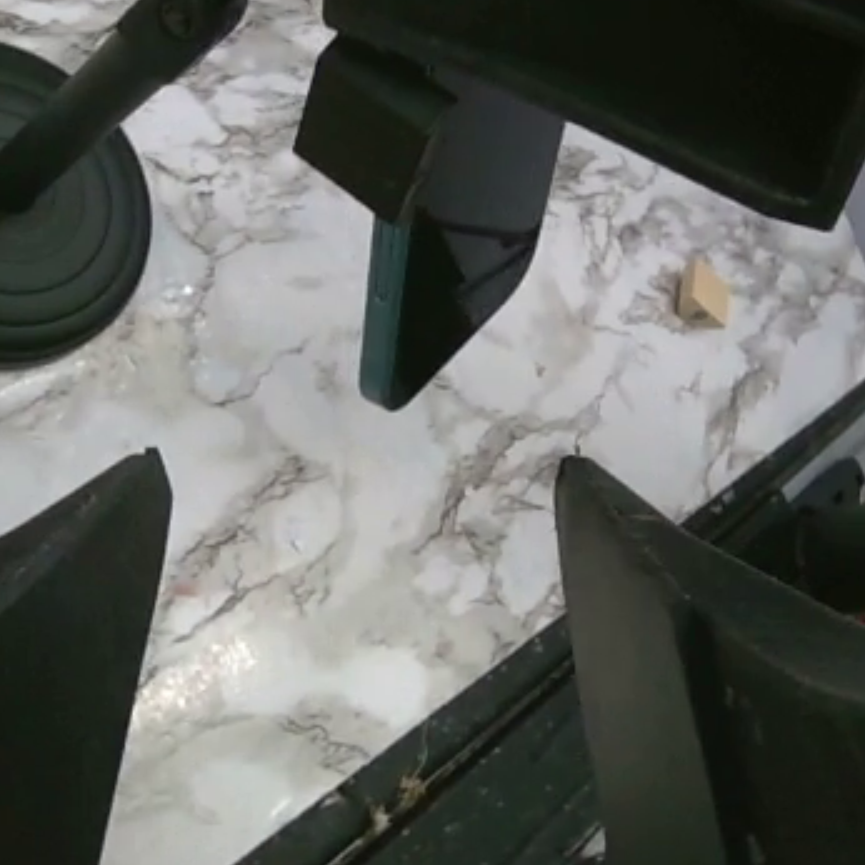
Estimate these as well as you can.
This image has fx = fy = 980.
Prompt: How far off is the phone from the hand's fingertips (centimeters)?
Response: 5 centimeters

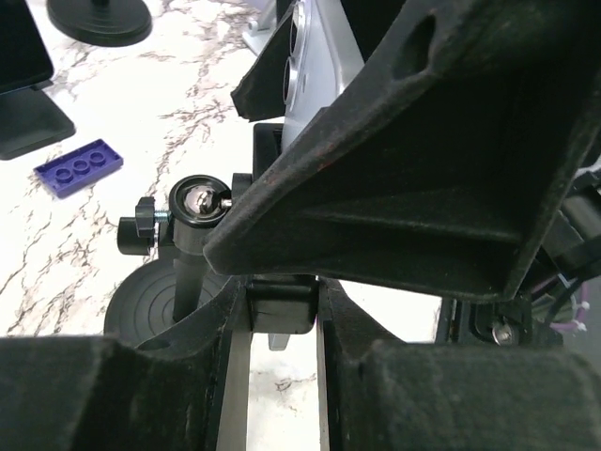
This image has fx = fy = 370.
Prompt: How far off is the round-based phone stand near (x=95, y=23) from the hand's fingertips (centimeters)?
Response: 44 centimeters

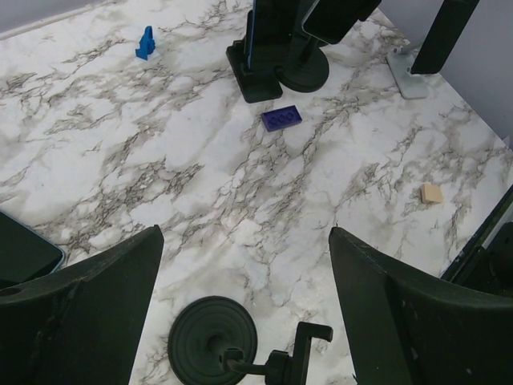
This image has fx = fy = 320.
Prompt: How far off is the phone near (x=29, y=257) from the hand's fingertips (centimeters)?
Response: 35 centimeters

